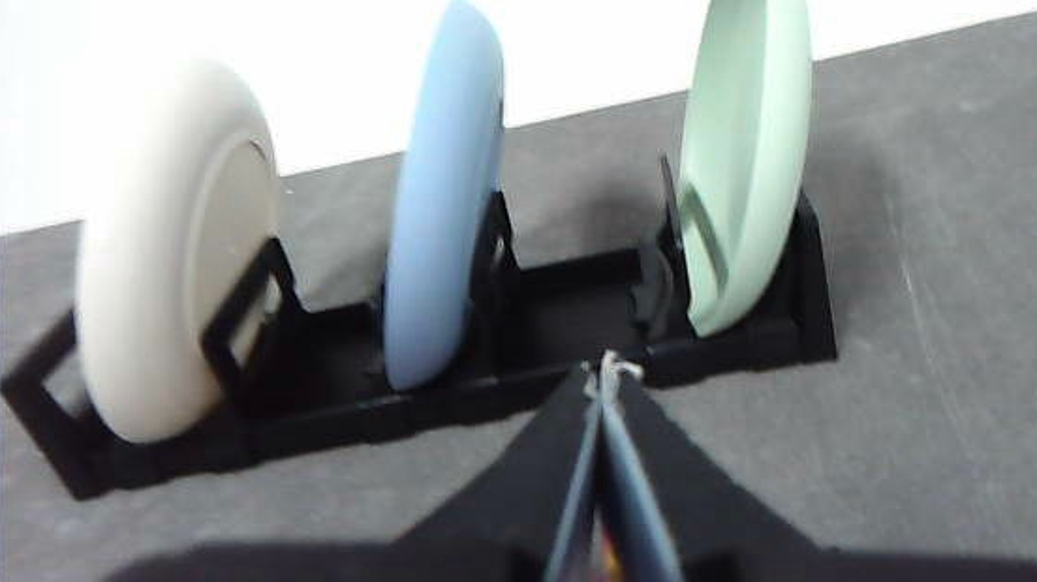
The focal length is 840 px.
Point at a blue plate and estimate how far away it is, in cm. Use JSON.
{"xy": [446, 194], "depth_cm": 35.3}
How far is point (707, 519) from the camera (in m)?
0.085
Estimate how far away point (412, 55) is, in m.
0.763
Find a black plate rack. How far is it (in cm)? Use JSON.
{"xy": [558, 325], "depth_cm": 48.3}
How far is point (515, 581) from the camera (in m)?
0.060
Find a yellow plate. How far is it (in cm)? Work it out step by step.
Position in the image: (170, 252)
Edges: (110, 429), (232, 72)
Apparent size = sqrt((232 - 110)**2 + (429 - 72)**2) = 377 px
True size ~ 17.8 cm
Depth = focal length * true size / apparent size = 840 * 17.8 / 377 = 39.7 cm
